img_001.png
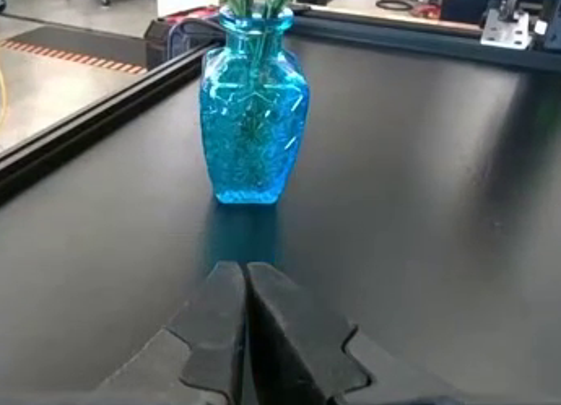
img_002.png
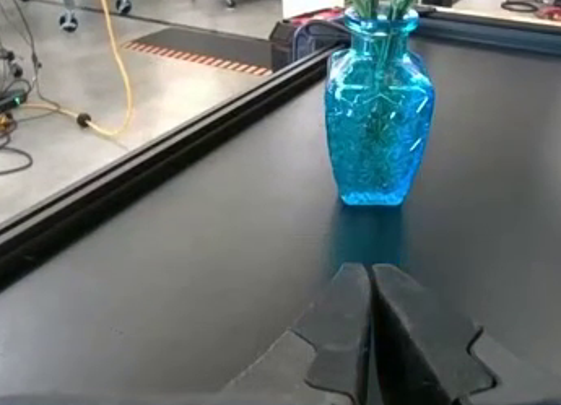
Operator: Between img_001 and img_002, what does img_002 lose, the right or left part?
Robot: right
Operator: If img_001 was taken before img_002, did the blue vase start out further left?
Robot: yes
